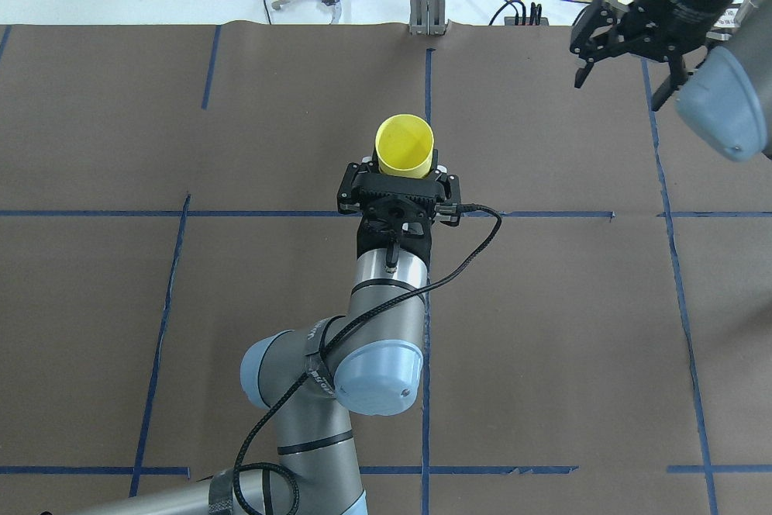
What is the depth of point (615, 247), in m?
0.88
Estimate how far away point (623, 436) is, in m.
0.78
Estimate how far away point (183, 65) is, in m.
1.00
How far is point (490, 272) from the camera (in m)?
0.86
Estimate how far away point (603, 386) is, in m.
0.80
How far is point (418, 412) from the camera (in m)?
0.78
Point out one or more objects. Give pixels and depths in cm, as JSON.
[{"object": "aluminium frame post", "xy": [427, 17], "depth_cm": 99.0}]
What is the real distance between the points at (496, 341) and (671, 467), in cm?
30.0
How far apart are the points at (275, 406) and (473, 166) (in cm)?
55.8
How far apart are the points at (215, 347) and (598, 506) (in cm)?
59.8
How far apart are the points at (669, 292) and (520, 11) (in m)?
0.67
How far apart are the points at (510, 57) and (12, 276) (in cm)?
92.0
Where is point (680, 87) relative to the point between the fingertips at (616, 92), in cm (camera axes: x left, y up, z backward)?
-5.4, -0.7, 3.7
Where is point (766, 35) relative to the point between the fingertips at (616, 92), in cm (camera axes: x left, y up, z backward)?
-2.2, -4.4, 24.1
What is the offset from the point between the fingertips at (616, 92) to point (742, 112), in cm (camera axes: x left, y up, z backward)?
-1.1, -9.3, 23.0
